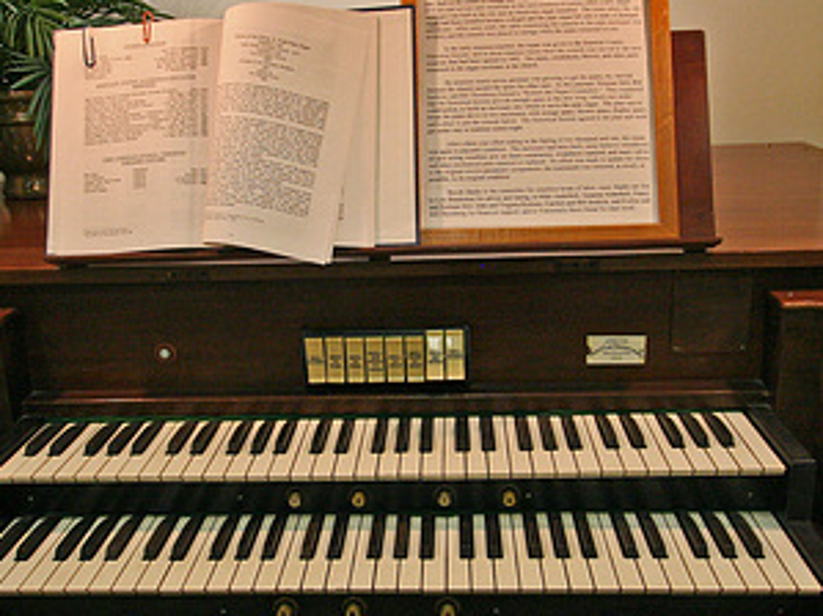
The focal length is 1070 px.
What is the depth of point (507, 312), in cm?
124.8
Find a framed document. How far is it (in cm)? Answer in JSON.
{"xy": [543, 81], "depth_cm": 118.8}
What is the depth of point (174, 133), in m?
1.223
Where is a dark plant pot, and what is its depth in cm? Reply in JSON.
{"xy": [12, 141], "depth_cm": 158.2}
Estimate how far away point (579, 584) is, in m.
1.069
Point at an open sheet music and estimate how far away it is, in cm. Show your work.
Location: (235, 133)
Edges: (53, 149), (411, 116)
Size in the image = sqrt((411 - 53)^2 + (149 - 116)^2) = 360 px
True size: about 40.2 cm
Distance = focal length * true size / size in the image = 1070 * 40.2 / 360 = 119.5 cm
